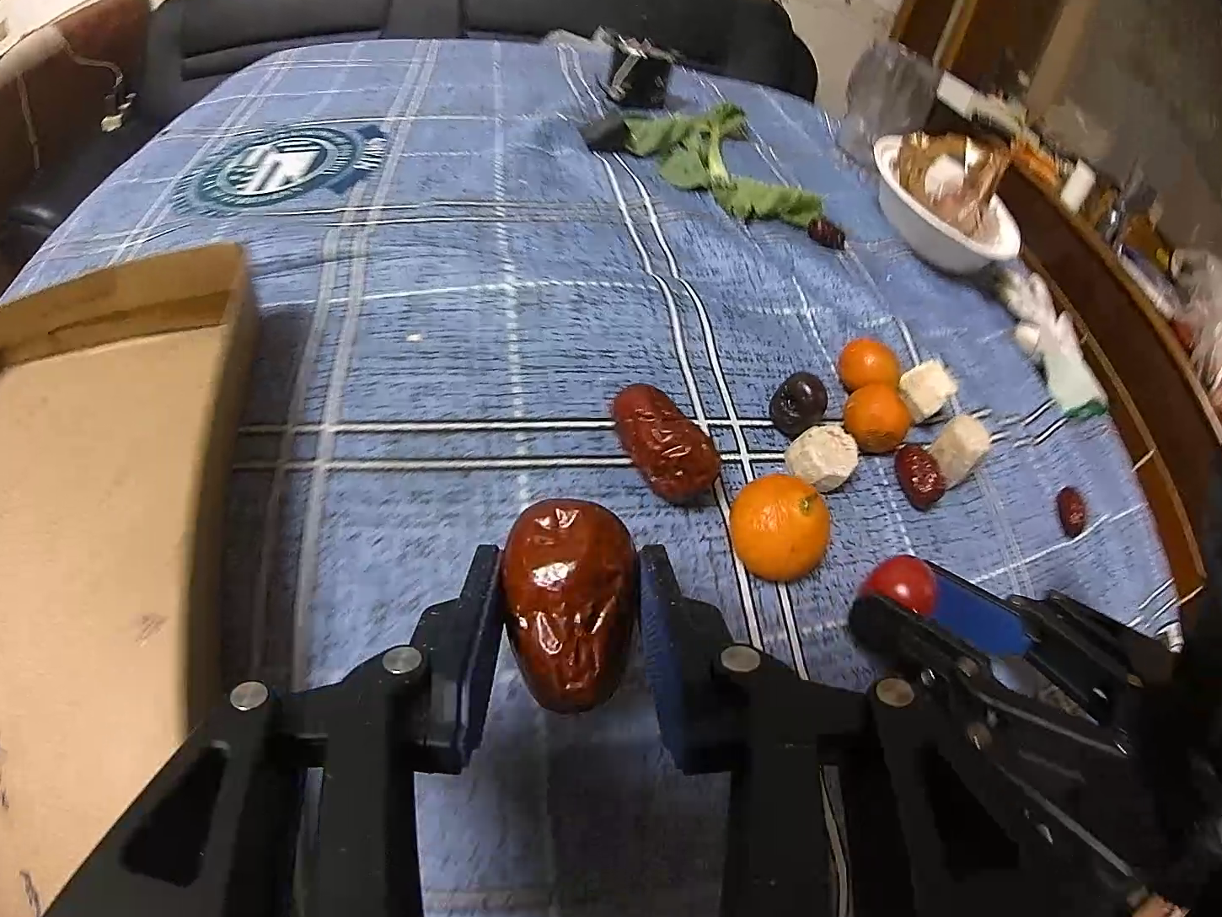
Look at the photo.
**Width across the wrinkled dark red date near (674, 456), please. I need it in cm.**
2.3 centimeters.

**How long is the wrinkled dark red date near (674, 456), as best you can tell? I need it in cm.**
4.4 centimeters.

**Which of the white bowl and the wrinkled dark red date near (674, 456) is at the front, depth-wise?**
The wrinkled dark red date.

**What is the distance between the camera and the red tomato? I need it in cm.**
14.1 centimeters.

